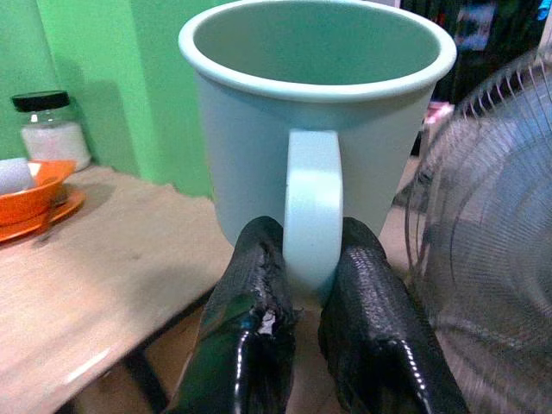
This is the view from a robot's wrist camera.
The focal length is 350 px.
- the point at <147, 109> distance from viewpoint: 53.2 cm
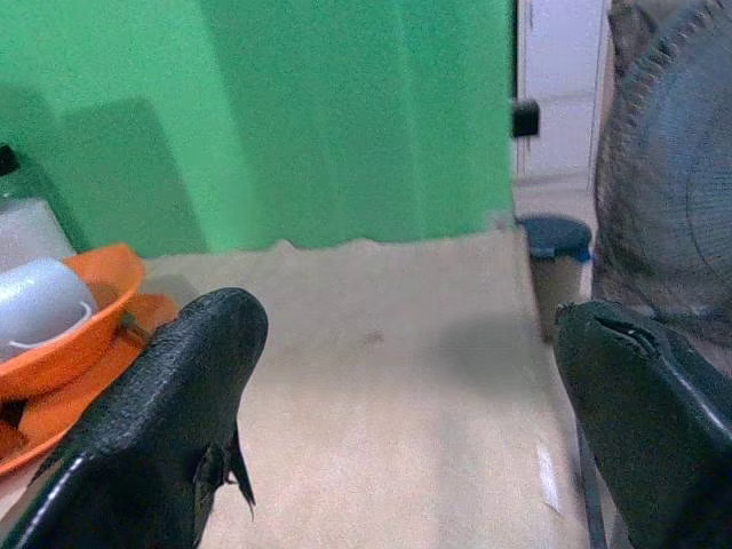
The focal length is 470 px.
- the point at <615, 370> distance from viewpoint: 7.8 cm
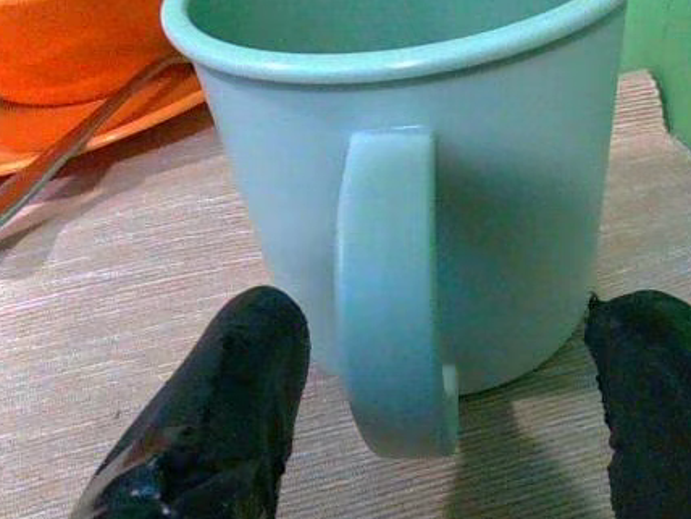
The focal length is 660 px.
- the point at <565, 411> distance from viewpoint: 12.4 cm
